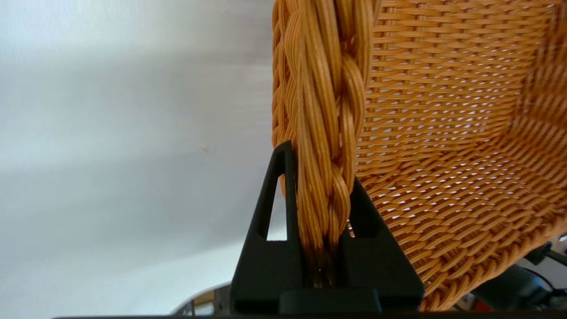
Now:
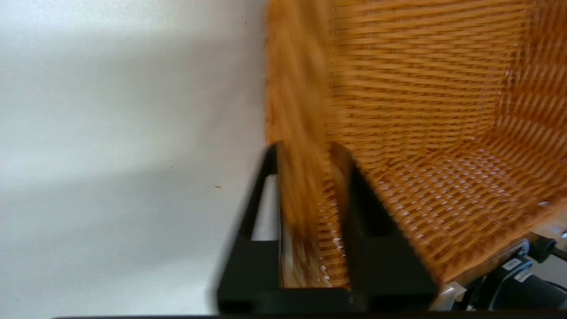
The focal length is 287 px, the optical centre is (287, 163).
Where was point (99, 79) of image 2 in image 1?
[109, 53]
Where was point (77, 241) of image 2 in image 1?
[88, 189]
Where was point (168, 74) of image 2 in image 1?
[164, 52]
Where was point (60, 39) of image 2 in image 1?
[79, 20]
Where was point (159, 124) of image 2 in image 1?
[156, 93]
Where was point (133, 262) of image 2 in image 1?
[133, 212]
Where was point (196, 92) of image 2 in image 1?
[187, 68]
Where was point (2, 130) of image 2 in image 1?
[33, 90]
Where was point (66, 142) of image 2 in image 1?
[81, 104]
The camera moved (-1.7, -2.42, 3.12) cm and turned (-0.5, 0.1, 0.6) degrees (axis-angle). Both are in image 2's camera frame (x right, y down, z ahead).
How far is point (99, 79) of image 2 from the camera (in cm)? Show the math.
Same point in image 1: (109, 53)
Lens distortion: small
Without the rotation = (109, 53) rotated by (0.5, -0.1, -0.6) degrees = (107, 52)
Disparity in y = 52 - 79 = -27 px
Pixels from centre = 52 - 163 = -111 px
Depth = (focal length * move down - pixels from centre * move ahead) / disparity = (287 * (-2.42) - (-111) * 3.12) / (-27) = (-694.54 - (-346.32)) / (-27) = -348.22 / (-27) = 12.9 cm
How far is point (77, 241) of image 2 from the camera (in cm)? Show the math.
Same point in image 1: (88, 189)
Lens distortion: small
Without the rotation = (88, 189) rotated by (0.5, -0.1, -0.6) degrees = (88, 189)
Disparity in y = 189 - 241 = -52 px
Pixels from centre = 189 - 163 = 26 px
Depth = (focal length * move down - pixels from centre * move ahead) / disparity = (287 * (-2.42) - 26 * 3.12) / (-52) = (-694.54 - 81.12) / (-52) = -775.66 / (-52) = 14.9 cm
